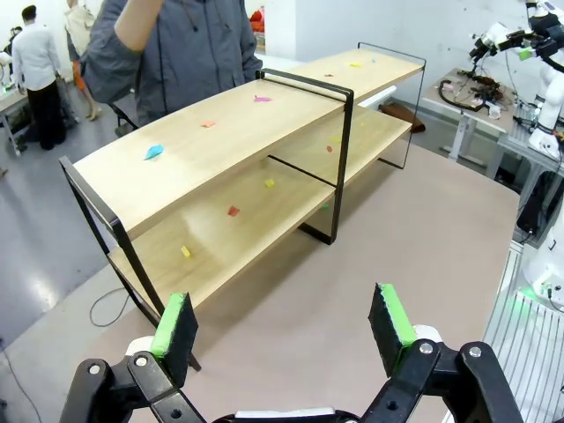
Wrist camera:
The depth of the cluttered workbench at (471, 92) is 73 inches.
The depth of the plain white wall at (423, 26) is 113 inches.
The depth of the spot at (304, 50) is 83 inches.
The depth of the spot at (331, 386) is 19 inches.
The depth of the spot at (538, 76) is 89 inches.
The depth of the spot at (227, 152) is 15 inches.
